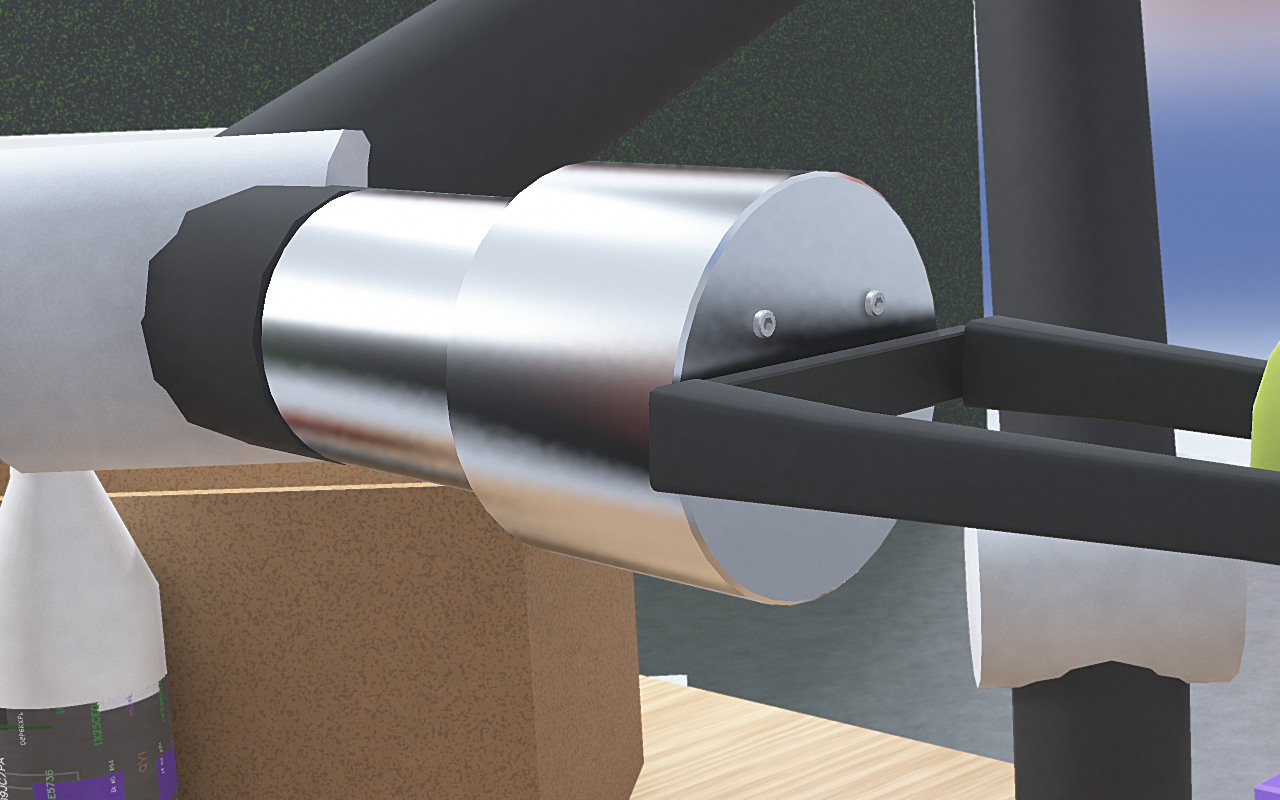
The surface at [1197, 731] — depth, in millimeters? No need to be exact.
Maybe 3392 mm.
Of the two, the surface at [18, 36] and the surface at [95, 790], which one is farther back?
Farther: the surface at [18, 36]
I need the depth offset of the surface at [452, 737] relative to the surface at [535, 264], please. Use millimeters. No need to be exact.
by 449 mm
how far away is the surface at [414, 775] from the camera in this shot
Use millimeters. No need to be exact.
Its depth is about 810 mm.
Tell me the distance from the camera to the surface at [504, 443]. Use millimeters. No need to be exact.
It's 359 mm away.
